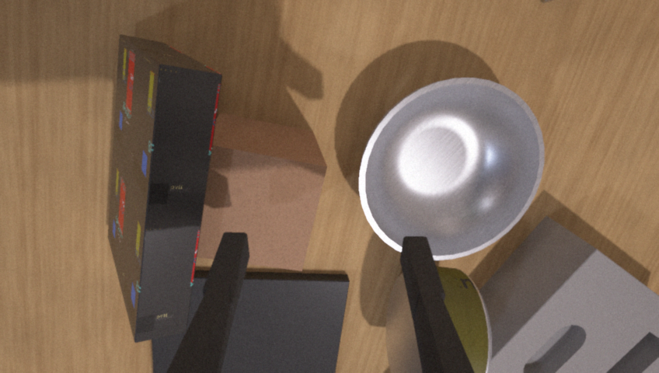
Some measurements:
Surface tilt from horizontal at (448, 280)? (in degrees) 84
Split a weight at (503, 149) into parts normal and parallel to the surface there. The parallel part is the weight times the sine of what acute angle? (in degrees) 45
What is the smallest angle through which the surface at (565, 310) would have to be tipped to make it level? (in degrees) 0
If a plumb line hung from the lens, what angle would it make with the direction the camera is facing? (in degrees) 22
